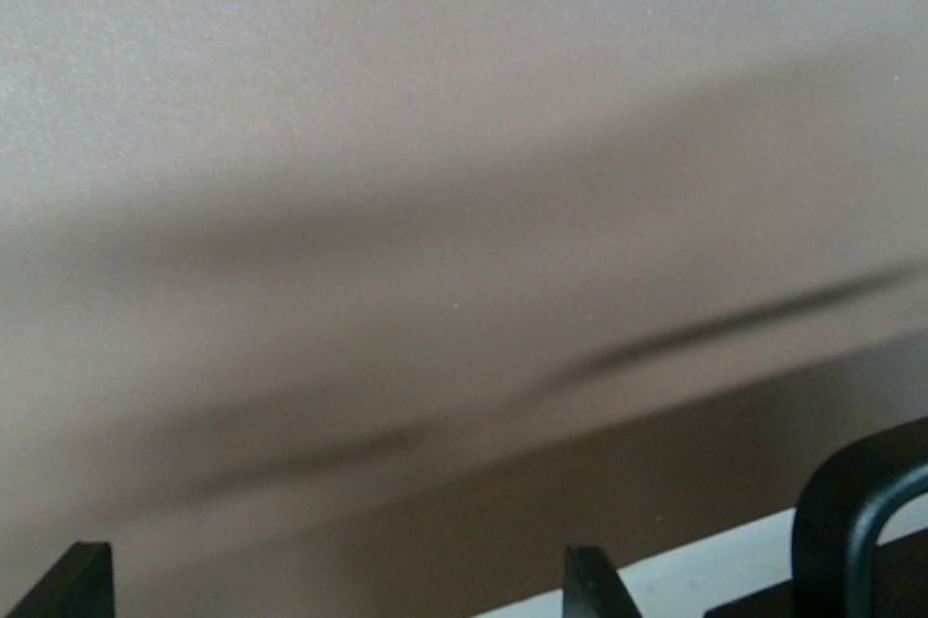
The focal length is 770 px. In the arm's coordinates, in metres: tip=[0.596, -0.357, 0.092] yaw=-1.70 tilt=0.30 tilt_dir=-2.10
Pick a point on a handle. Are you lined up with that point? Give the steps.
Handle: pixel (877, 512)
Where the gripper would land: (277, 400)
Gap right in the picture ≈ 0.091 m
Gap up in the picture ≈ 0.021 m (as if seen from straight overhead; perspective puts the point's pixel below the landing spot)
Picture right, in the arm's axes = (cos(yaw), sin(yaw)) = (cos(-1.70), sin(-1.70)) = (-0.129, -0.992)
Picture up, in the arm's axes = (-sin(yaw), cos(yaw)) = (0.992, -0.129)
Move = gap right * picture right + gap up * picture up = 0.091 * (-0.129, -0.992) + 0.021 * (0.992, -0.129) = (0.009, -0.093) m
Goal = tip + move = (0.596, -0.357) + (0.009, -0.093) = (0.605, -0.450) m
Distance to move = sqrt(0.009^2 + (-0.093)^2) = 0.093 m
Lined up (within 0.02 m)? 0.093 >= 0.02, so no
